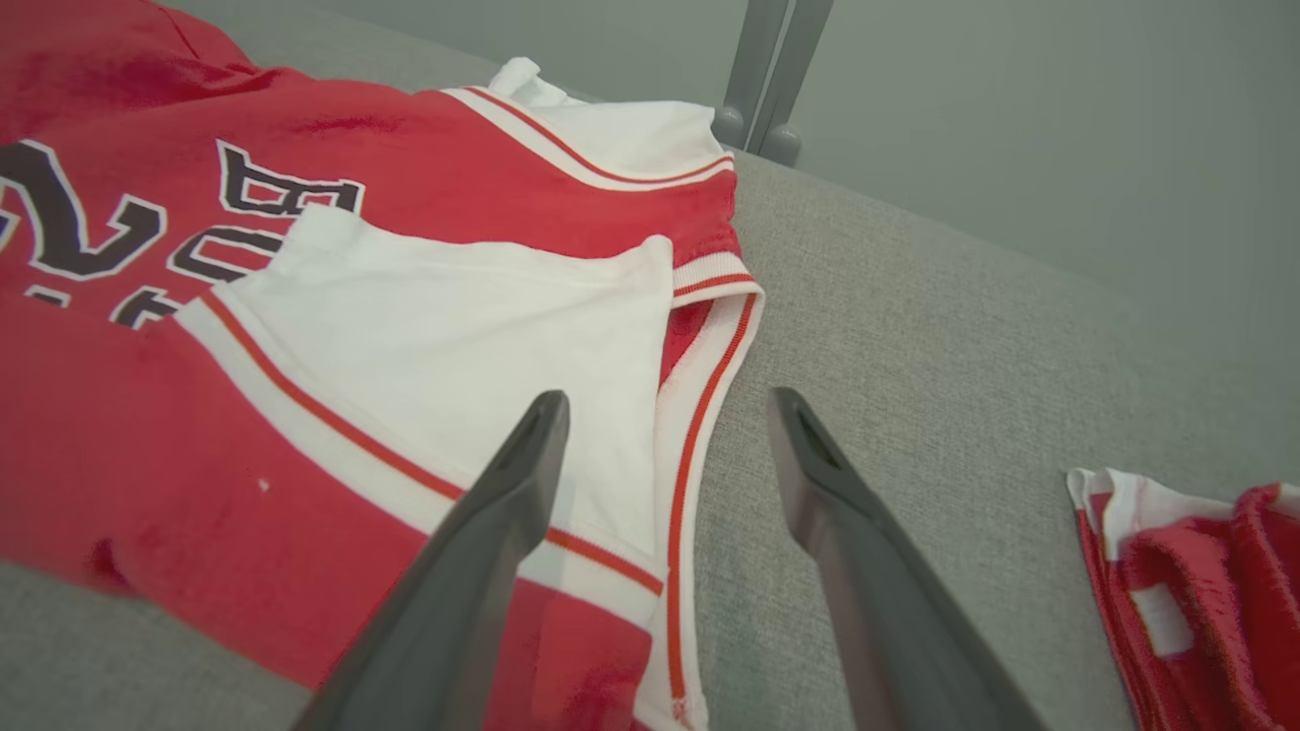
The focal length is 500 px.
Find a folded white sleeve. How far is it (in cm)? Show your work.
Position in the image: (458, 335)
Endpoints: (285, 363), (655, 396)
Size in pixels = √((655 - 285)² + (396 - 363)²) = 371 px
True size ≈ 11.0 cm
Distance from the camera = focal length × true size / size in pixels = 500 × 11.0 / 371 = 14.8 cm
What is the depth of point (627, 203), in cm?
22.0
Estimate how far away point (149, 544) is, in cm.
11.4
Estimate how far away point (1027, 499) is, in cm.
18.3
